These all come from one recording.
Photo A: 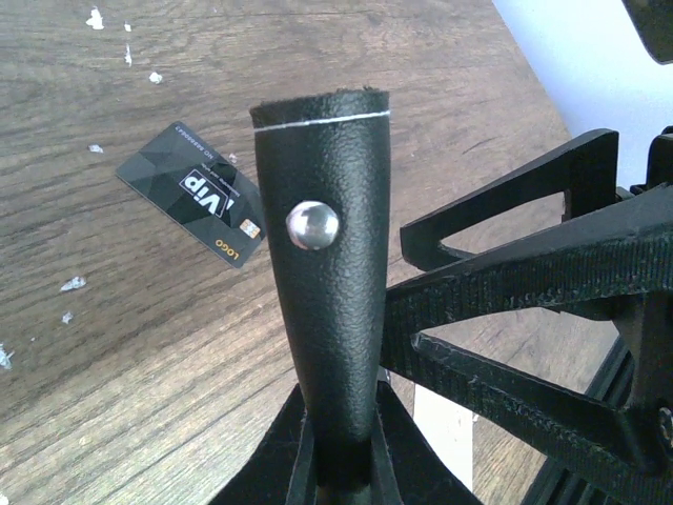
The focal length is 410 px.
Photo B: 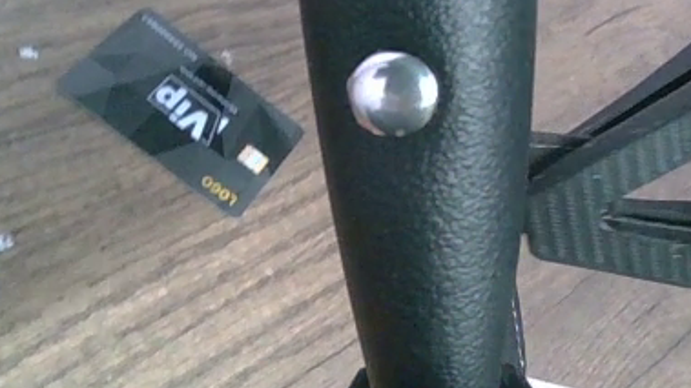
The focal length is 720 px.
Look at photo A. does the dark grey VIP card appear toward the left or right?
left

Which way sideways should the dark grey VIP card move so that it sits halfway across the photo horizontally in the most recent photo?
right

